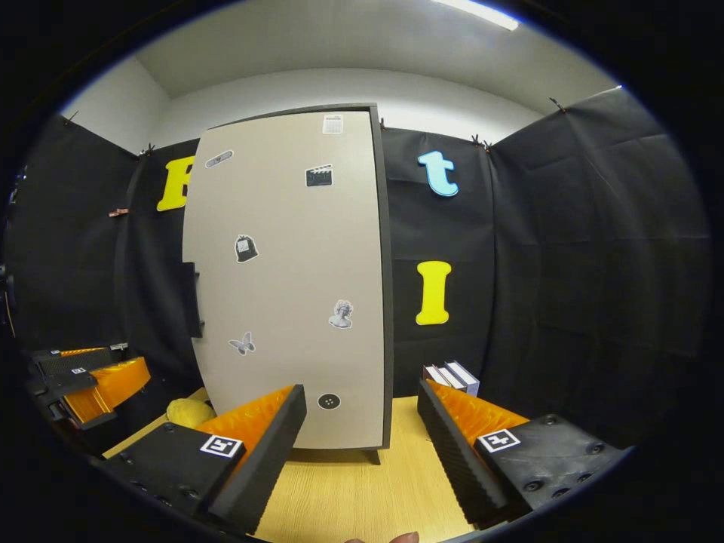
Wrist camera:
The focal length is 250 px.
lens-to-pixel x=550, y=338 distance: 0.630 meters.
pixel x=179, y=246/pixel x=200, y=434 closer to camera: Pixel x=200, y=434.
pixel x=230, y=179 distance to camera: 0.314 meters.
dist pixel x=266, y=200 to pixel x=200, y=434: 0.334 meters.
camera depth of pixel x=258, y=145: 0.317 meters.
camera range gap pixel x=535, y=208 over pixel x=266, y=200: 0.394 meters.
